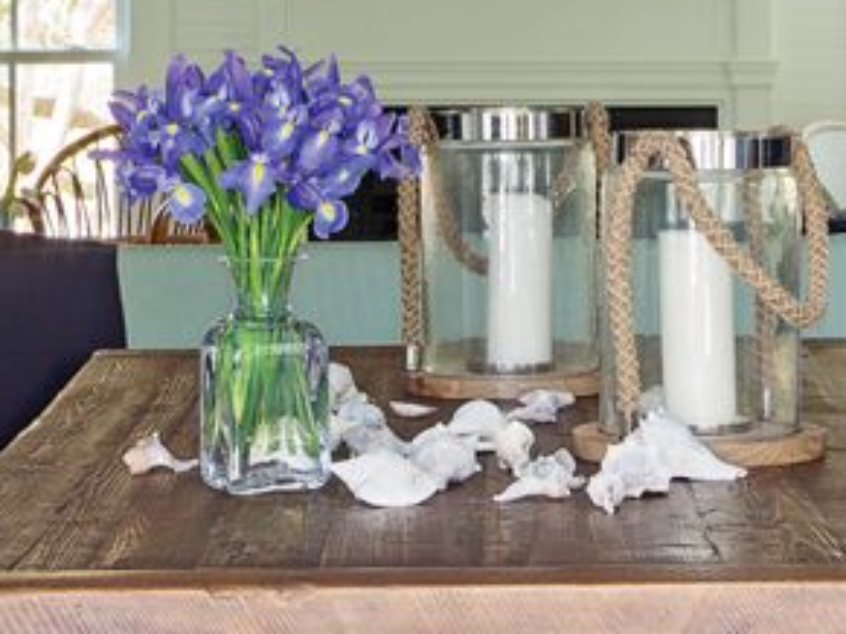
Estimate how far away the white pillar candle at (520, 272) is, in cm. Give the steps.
Opposite edges: (520, 192), (518, 373)
Real size ≈ 20.0 cm
Size in pixels = sqrt((520 - 518)^2 + (373 - 192)^2) = 181 px
Focal length ≈ 2870 px
Depth = focal length * real size / size in pixels = 2870 * 20.0 / 181 = 317.1 cm
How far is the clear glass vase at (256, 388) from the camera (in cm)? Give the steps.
Opposite edges: (282, 280), (282, 495)
Real size ≈ 20.4 cm
Size in pixels = 495 - 280 = 215 px
Depth = focal length * real size / size in pixels = 2870 * 20.4 / 215 = 272.3 cm
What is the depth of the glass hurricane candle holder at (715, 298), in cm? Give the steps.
Opposite edges: (738, 132), (738, 467)
Real size ≈ 31.9 cm
Size in pixels = 467 - 132 = 335 px
Depth = focal length * real size / size in pixels = 2870 * 31.9 / 335 = 273.3 cm
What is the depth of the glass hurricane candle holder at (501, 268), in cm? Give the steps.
Opposite edges: (501, 107), (501, 396)
Real size ≈ 31.8 cm
Size in pixels = 396 - 107 = 289 px
Depth = focal length * real size / size in pixels = 2870 * 31.8 / 289 = 315.8 cm
